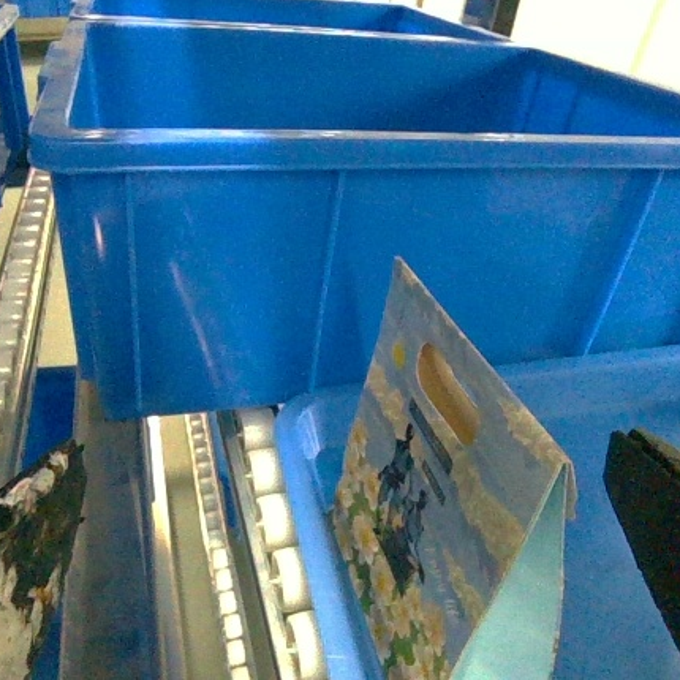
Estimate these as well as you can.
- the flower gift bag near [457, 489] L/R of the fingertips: Right.
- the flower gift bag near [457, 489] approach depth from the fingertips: 8.8 centimeters.
